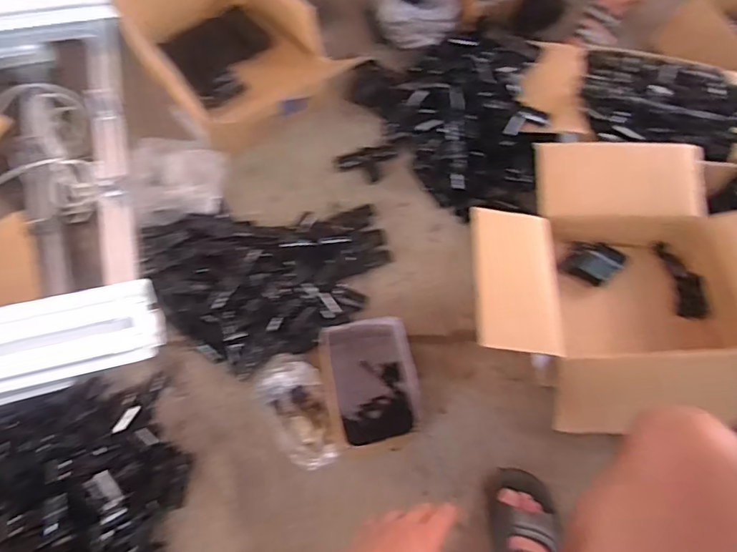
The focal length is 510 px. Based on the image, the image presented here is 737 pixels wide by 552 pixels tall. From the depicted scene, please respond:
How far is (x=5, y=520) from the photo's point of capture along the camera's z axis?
73.5 centimetres

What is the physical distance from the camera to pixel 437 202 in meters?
1.076

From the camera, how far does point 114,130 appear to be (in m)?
0.940

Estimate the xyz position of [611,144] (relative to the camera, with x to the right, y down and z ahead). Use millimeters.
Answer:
(485, -262, 1020)

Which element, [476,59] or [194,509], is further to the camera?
[476,59]

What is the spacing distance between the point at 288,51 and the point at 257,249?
0.520 metres

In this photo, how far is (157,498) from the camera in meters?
0.791

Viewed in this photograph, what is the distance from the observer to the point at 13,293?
2.988 feet

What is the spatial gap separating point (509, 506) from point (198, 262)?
0.695 metres

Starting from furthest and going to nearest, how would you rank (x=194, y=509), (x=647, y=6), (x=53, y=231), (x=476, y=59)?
(x=647, y=6), (x=476, y=59), (x=53, y=231), (x=194, y=509)

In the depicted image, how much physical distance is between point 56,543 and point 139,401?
22.0 centimetres

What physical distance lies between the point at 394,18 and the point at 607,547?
117.0 cm

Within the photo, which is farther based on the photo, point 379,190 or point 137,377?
point 379,190

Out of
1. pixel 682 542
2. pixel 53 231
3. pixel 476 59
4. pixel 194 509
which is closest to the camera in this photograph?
pixel 682 542

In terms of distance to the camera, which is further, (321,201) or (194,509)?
(321,201)

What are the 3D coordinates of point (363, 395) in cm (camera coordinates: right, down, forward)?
(-1.0, 21.3, 91.2)

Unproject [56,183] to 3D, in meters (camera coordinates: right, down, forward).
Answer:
(-0.616, -0.183, 1.009)

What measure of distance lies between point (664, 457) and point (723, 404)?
46.3 cm

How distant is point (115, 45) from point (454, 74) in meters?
0.704

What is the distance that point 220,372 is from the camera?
0.907 metres

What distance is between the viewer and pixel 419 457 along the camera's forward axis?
34.31 inches

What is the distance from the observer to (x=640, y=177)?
1.004 meters

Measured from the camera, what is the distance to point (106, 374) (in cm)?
83.1
